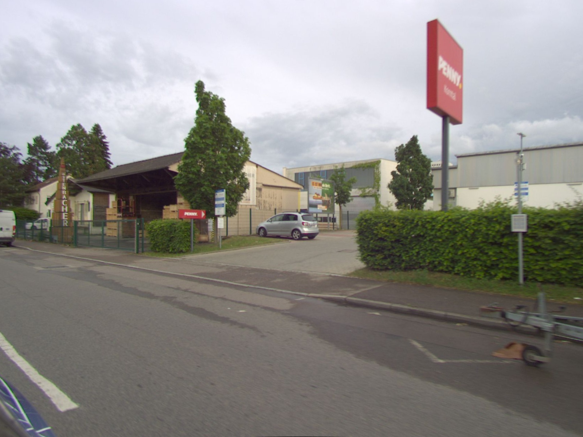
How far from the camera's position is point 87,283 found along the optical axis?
10.3 meters

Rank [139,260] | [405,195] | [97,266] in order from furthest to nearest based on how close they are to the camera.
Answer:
[405,195], [139,260], [97,266]

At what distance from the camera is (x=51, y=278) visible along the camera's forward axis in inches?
446

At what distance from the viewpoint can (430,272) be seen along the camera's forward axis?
869 centimetres

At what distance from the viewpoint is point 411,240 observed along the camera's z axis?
9304 mm

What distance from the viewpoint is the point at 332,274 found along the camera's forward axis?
1063 centimetres

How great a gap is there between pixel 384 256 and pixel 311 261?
391cm

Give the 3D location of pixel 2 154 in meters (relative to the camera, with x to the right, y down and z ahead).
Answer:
(-57.22, -12.40, 73.67)

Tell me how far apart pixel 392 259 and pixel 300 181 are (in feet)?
162

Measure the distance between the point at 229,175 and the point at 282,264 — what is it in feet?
22.5

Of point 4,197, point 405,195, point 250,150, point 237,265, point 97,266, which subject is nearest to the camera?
point 237,265

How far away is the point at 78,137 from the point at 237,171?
251ft

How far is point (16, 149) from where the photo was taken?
7451 centimetres

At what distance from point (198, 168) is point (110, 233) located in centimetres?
2499

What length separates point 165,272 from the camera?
493 inches

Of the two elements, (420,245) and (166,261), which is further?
(166,261)

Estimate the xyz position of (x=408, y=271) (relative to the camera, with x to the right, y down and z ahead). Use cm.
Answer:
(315, 138, 965)

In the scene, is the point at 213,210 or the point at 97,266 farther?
the point at 213,210

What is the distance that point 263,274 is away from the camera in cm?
1133

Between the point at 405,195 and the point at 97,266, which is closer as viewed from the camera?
the point at 97,266

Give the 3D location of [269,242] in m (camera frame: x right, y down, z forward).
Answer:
(-1.24, 1.28, 20.32)

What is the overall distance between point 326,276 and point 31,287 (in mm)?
7591

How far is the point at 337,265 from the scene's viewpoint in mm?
12250
